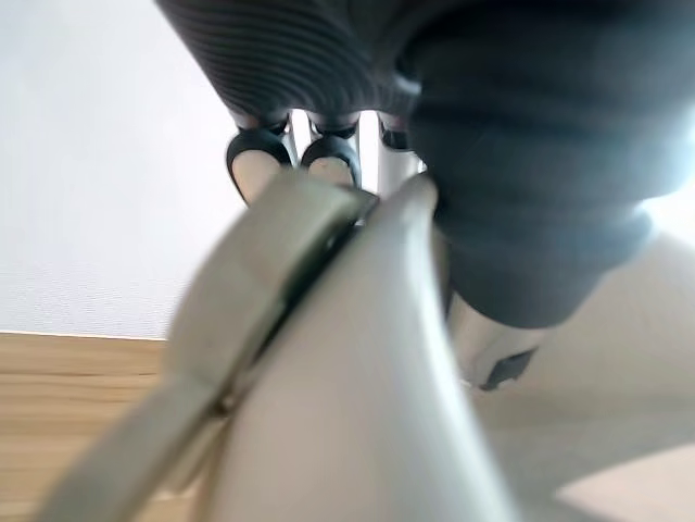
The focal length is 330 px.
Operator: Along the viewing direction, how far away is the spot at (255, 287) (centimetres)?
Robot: about 9.4 centimetres
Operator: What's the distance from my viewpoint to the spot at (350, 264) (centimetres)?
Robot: about 7.6 centimetres
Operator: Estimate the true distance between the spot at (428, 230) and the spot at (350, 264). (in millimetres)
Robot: about 21 millimetres
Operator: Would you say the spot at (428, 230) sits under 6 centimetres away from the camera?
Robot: no
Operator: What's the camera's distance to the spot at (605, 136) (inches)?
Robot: about 2.5 inches
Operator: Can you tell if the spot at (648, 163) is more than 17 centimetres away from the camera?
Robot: no
